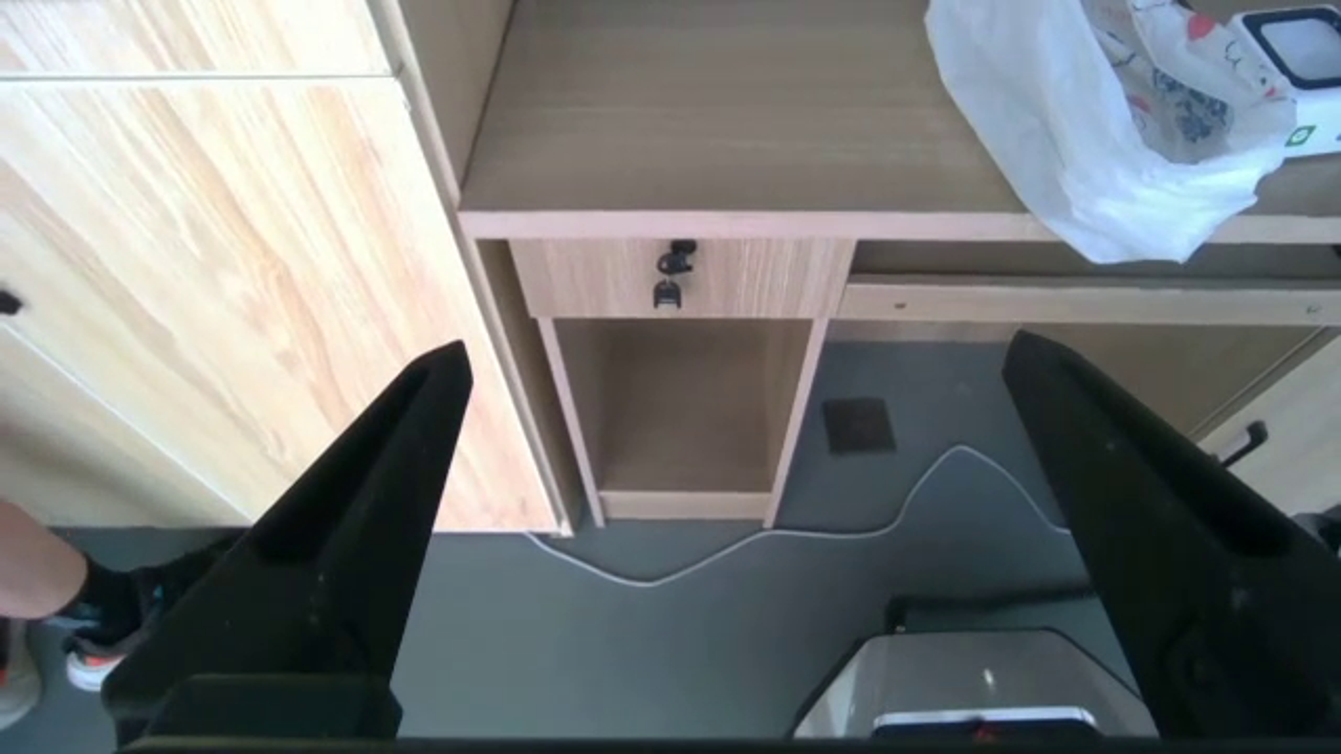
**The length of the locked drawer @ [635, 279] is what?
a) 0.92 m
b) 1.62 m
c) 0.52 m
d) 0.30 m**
d

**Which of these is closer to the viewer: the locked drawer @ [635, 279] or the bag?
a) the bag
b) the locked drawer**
a

